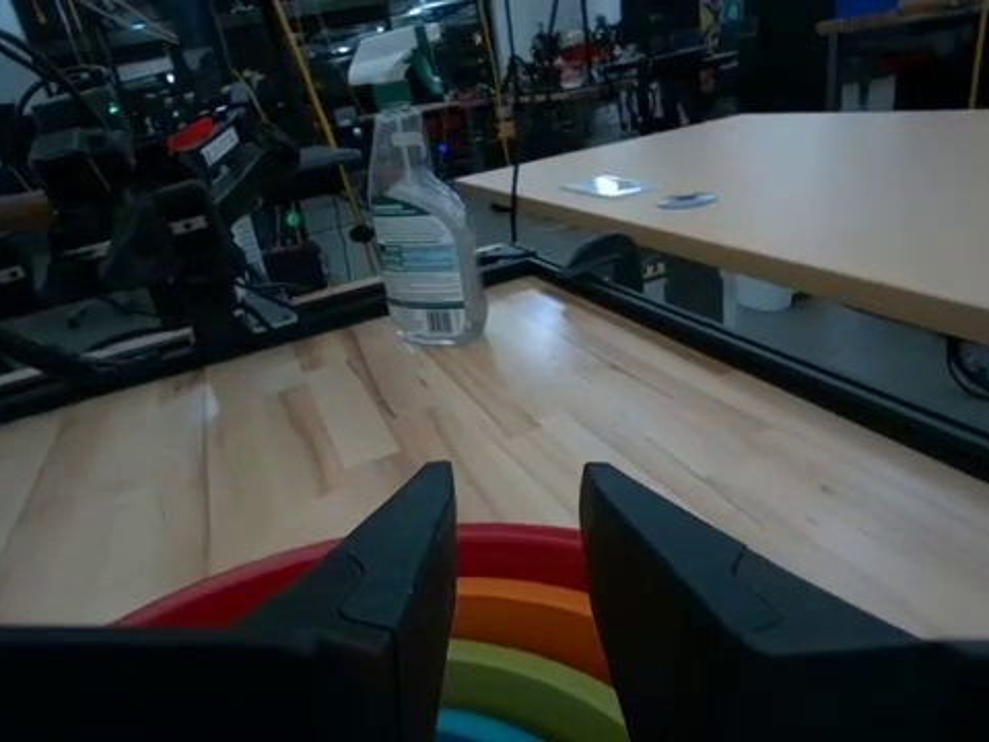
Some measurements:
Question: Check the distance from my fingertips to the red bowl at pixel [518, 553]. Answer in inches. Just the number.
Answer: 3.1

